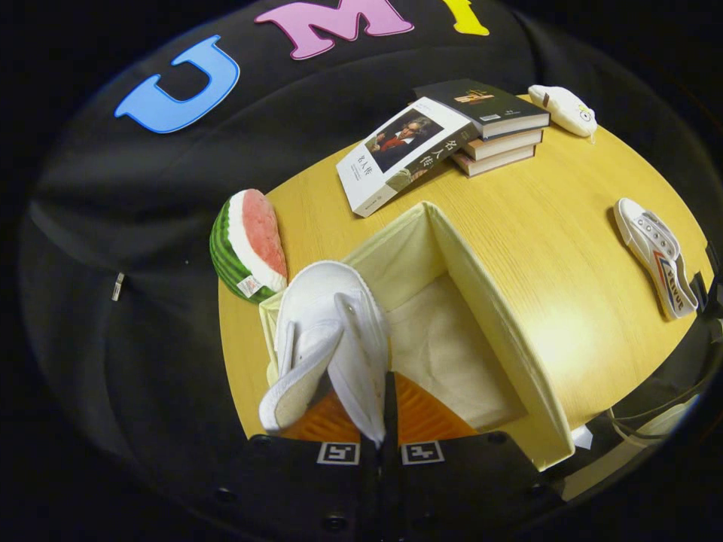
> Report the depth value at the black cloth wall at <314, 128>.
~54 centimeters
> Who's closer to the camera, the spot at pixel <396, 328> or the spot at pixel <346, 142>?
the spot at pixel <396, 328>
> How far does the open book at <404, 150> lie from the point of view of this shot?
~37 centimeters
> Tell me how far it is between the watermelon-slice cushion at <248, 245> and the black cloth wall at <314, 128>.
~41 centimeters
